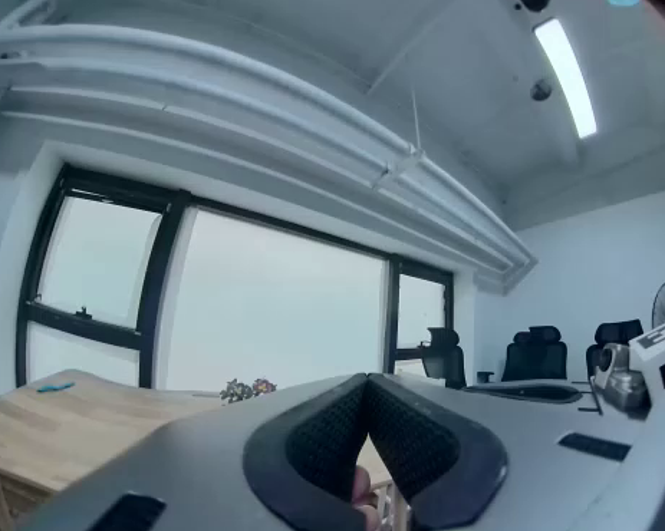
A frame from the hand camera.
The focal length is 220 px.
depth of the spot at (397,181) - 123.9 centimetres
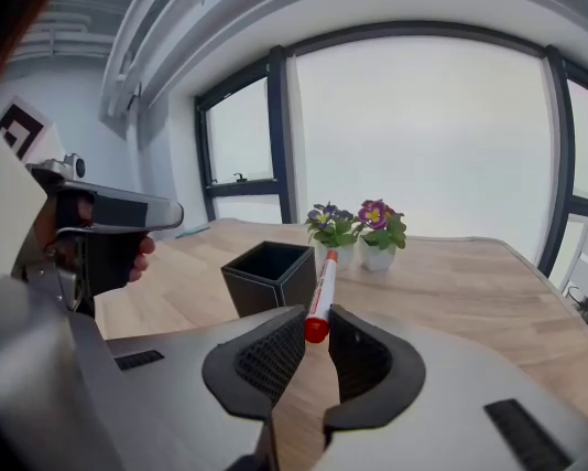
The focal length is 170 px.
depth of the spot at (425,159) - 61.0 centimetres
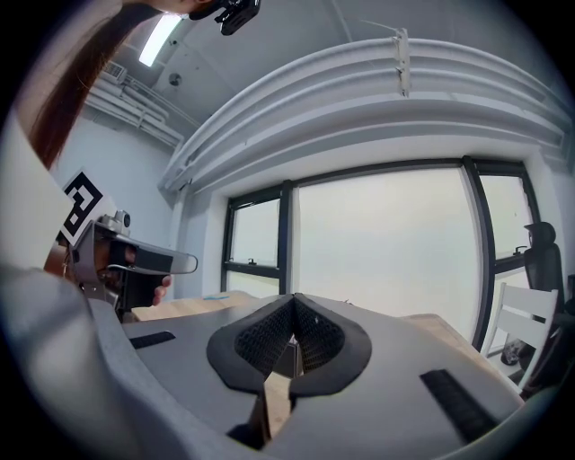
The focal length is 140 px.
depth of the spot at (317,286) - 107.8 centimetres
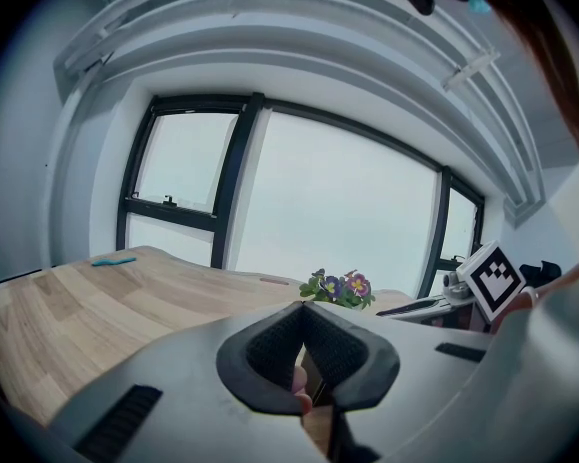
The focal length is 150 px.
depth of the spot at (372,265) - 101.0 centimetres
